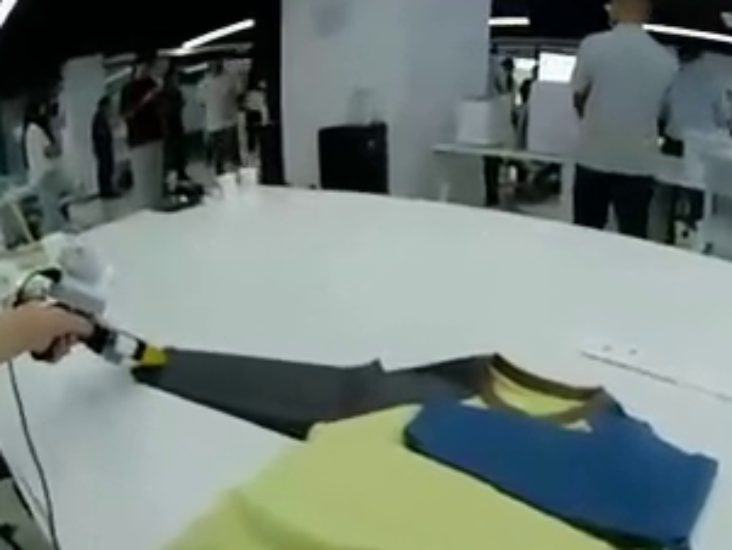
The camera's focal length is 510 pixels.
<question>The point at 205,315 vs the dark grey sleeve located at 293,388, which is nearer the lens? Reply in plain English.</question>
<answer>In the comparison between the point at 205,315 and the dark grey sleeve located at 293,388, the closer to the camera is the dark grey sleeve located at 293,388.</answer>
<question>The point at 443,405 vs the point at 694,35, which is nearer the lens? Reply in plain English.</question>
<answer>In the comparison between the point at 443,405 and the point at 694,35, the closer to the camera is the point at 443,405.</answer>
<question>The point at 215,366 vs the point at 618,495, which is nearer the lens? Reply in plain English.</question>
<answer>In the comparison between the point at 215,366 and the point at 618,495, the closer to the camera is the point at 618,495.</answer>
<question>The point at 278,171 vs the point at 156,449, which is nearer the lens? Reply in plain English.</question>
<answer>In the comparison between the point at 278,171 and the point at 156,449, the closer to the camera is the point at 156,449.</answer>
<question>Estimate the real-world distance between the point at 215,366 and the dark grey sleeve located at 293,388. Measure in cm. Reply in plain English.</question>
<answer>The dark grey sleeve located at 293,388 lies at a distance from the point at 215,366 of about 13.2cm.</answer>
